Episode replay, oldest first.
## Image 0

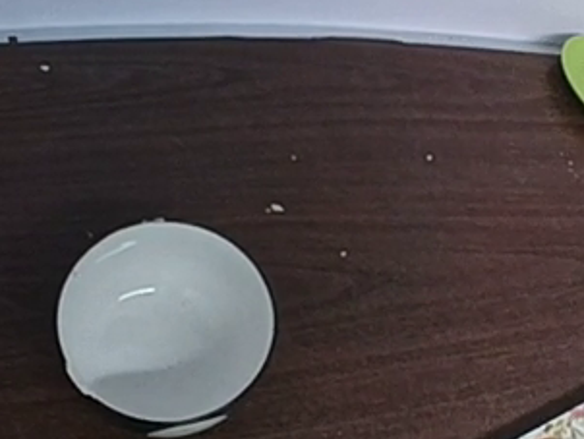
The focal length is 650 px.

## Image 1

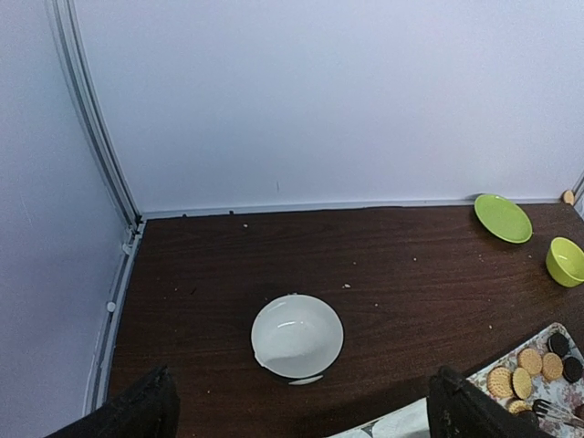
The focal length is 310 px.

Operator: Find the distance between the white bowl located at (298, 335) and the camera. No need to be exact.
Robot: 39 centimeters.
